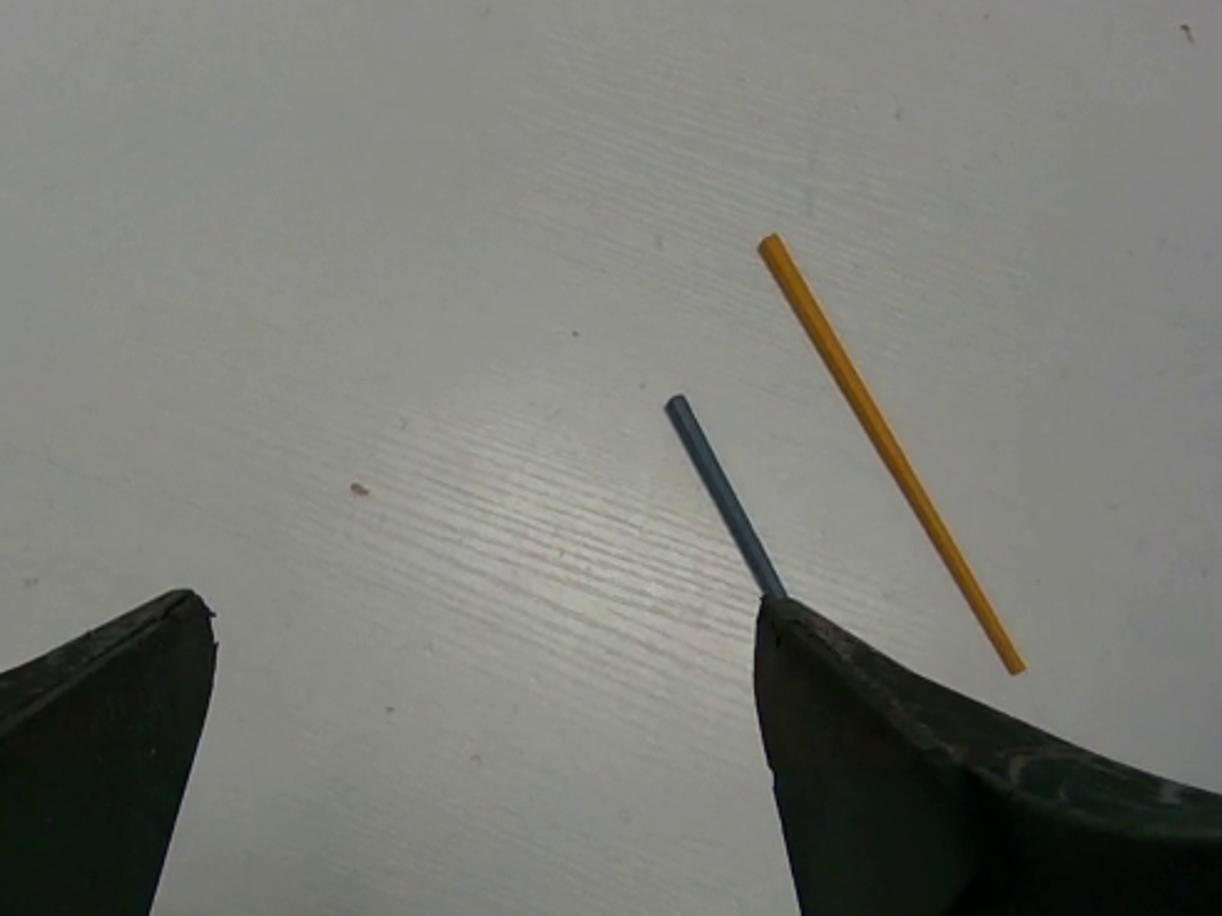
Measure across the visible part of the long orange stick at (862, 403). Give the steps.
True size: about 18.7 cm
Edge pixels: (767, 240), (1020, 672)
Size in the image = sqrt((1020 - 767)^2 + (672 - 240)^2) = 501 px
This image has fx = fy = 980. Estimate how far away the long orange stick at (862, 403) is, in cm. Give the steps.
Distance from the camera = focal length * true size / size in the image = 980 * 18.7 / 501 = 36.6 cm
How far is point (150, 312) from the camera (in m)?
0.373
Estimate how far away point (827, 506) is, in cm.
36.4
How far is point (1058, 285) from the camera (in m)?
0.389
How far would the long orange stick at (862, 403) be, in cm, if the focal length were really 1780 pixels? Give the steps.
Distance from the camera = focal length * true size / size in the image = 1780 * 18.7 / 501 = 66.4 cm
